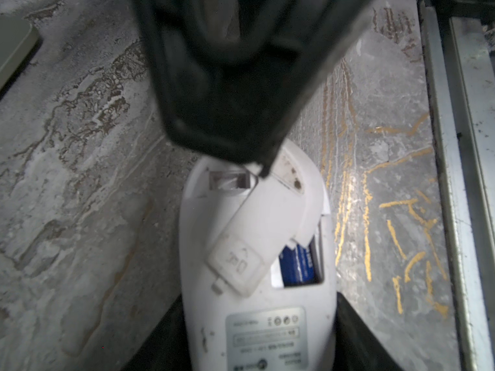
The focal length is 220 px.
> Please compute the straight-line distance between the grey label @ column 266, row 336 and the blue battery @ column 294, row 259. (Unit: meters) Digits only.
0.025
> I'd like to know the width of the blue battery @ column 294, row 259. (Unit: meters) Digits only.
0.012
